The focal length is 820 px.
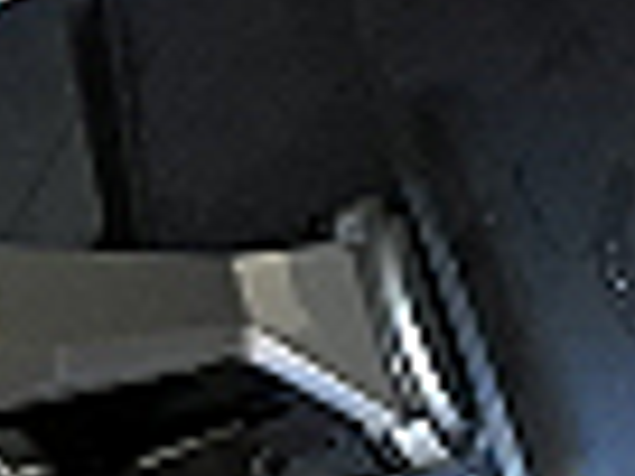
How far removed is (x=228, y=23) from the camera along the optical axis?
1.734ft

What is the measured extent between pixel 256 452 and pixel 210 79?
0.321 meters

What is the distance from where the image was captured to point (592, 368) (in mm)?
374

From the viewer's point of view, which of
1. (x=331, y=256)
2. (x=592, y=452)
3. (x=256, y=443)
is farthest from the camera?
(x=592, y=452)

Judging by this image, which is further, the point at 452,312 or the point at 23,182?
the point at 23,182

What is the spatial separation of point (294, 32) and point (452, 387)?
0.256m

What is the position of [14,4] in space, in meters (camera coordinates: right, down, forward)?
(-0.206, -0.158, 0.554)

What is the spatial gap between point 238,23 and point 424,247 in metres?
0.229

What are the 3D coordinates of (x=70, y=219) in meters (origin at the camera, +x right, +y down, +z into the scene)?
(-0.153, -0.011, 0.503)

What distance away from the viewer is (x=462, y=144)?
41.6 centimetres

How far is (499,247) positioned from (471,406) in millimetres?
81

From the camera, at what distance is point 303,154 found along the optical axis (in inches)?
18.87

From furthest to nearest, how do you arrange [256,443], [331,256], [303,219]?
1. [303,219]
2. [331,256]
3. [256,443]

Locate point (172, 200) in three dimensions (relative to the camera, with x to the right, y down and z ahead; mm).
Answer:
(-90, -23, 509)

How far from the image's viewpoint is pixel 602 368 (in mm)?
373

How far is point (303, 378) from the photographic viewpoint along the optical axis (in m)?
0.276

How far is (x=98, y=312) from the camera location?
0.633ft

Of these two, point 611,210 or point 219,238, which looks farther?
point 219,238

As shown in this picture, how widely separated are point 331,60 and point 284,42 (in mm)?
38

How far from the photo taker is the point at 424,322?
1.128 feet

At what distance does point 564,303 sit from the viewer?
38.4 centimetres

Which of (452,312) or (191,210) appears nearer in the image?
(452,312)

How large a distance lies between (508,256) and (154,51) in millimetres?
287
